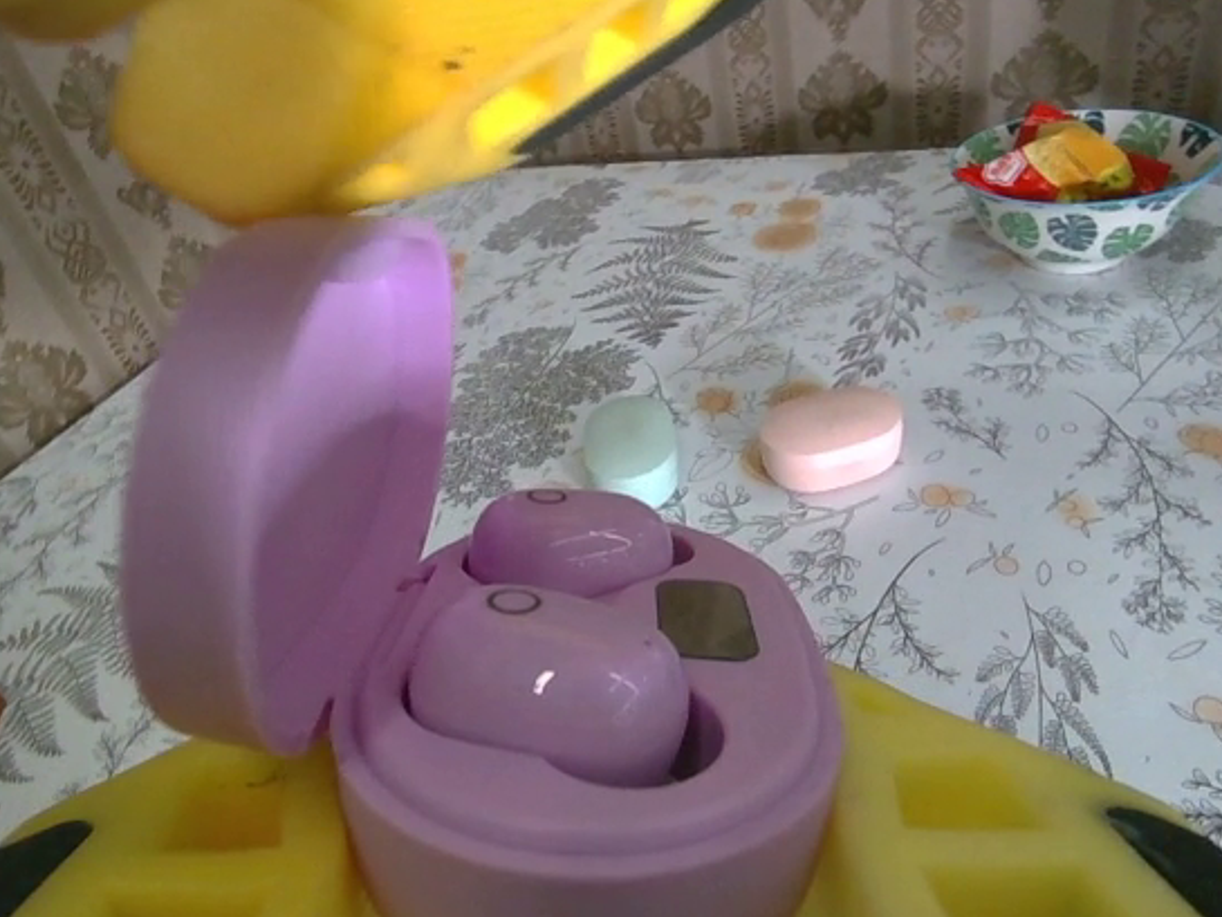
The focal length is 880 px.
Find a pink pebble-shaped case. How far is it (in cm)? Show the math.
Pixel: (832, 440)
Edges: (763, 456), (902, 421)
Span in pixels = sqrt((902 - 763)^2 + (456 - 421)^2) = 143 px
Physical span: about 5.7 cm
Depth = focal length * physical span / span in pixels = 880 * 5.7 / 143 = 35.1 cm
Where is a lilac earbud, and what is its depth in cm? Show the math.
Pixel: (534, 671)
Edges: (425, 638), (688, 721)
Span in pixels = sqrt((688 - 425)^2 + (721 - 638)^2) = 276 px
Physical span: about 2.0 cm
Depth = focal length * physical span / span in pixels = 880 * 2.0 / 276 = 6.4 cm
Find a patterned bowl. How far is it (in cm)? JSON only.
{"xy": [1061, 238], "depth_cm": 42.1}
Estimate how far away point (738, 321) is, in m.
0.49
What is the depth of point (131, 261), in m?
0.60
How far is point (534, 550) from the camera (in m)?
0.09
